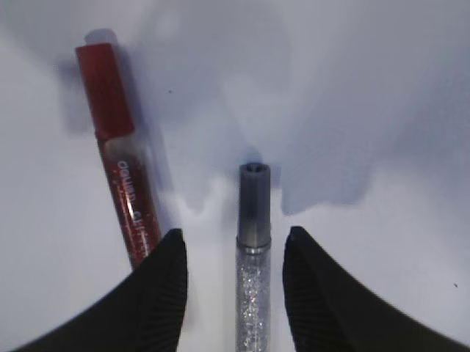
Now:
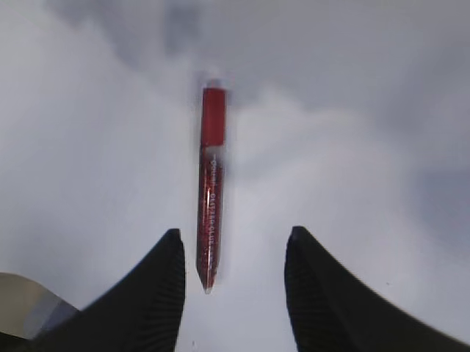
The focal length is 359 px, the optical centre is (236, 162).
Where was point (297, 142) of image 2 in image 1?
[247, 102]
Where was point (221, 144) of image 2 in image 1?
[130, 133]
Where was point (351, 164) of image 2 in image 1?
[340, 118]
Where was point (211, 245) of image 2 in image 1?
hidden
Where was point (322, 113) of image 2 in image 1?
[275, 45]
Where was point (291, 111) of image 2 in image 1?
[226, 53]
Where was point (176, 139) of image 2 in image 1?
[68, 139]
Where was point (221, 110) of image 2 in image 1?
[112, 77]
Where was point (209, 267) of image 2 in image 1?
hidden
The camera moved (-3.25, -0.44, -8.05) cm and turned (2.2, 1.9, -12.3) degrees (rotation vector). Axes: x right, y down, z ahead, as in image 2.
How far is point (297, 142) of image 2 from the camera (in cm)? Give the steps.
In image 1: (247, 102)
Lens distortion: small
With the camera's turn undone = (247, 102) rotated by (-2.2, -1.9, 12.3) degrees = (246, 118)
Shift in x = 246 - 297 = -51 px
Pixels from centre = 246 - 236 = 10 px
Depth = (focal length * move right - pixels from centre * move ahead) / shift = (359 * (-3.25) - 10 * (-8.05)) / (-51) = (-1166.75 - (-80.5)) / (-51) = -1086.25 / (-51) = 21.3 cm
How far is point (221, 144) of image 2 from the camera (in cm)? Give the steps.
In image 1: (130, 133)
Lens distortion: small
With the camera's turn undone = (130, 133) rotated by (-2.2, -1.9, 12.3) degrees = (125, 123)
Shift in x = 125 - 221 = -96 px
Pixels from centre = 125 - 236 = -111 px
Depth = (focal length * move right - pixels from centre * move ahead) / shift = (359 * (-3.25) - (-111) * (-8.05)) / (-96) = (-1166.75 - 893.55) / (-96) = -2060.3 / (-96) = 21.5 cm
